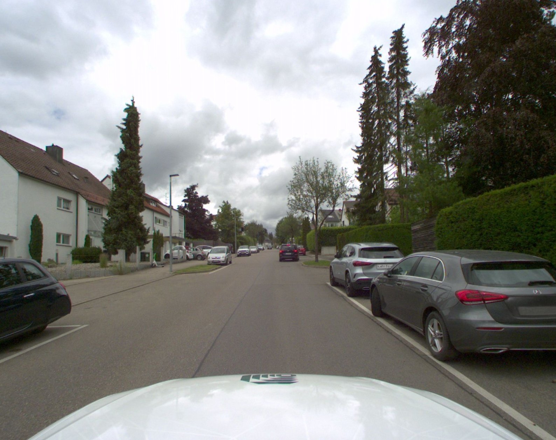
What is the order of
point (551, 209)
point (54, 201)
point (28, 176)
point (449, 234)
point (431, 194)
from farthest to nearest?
point (54, 201), point (28, 176), point (431, 194), point (449, 234), point (551, 209)

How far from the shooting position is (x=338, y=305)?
28.3ft

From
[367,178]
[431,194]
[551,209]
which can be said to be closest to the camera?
[551,209]

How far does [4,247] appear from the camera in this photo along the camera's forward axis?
17.7 meters

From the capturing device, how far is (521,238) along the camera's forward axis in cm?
784

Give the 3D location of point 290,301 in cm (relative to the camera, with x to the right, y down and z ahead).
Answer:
(32, 222, 921)

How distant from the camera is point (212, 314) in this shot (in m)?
7.69

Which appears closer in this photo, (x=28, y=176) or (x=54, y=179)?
(x=28, y=176)

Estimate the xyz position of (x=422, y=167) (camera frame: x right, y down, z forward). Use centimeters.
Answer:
(891, -315, 2174)

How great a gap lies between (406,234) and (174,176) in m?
14.5

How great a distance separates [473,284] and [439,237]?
7.99 meters

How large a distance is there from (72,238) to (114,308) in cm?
2159

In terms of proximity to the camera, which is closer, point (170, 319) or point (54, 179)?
point (170, 319)

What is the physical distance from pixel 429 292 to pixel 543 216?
13.8ft

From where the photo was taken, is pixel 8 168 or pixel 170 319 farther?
pixel 8 168

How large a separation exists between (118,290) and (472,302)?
1227cm

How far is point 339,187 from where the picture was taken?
79.2 feet

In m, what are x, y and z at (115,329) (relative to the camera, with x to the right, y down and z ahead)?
(-3.19, 2.13, 6.42)

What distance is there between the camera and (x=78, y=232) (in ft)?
89.2

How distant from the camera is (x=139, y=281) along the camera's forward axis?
618 inches

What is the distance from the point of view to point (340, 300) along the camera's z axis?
9.37 meters

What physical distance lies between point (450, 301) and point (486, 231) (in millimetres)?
5756

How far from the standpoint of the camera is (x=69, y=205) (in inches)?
1063
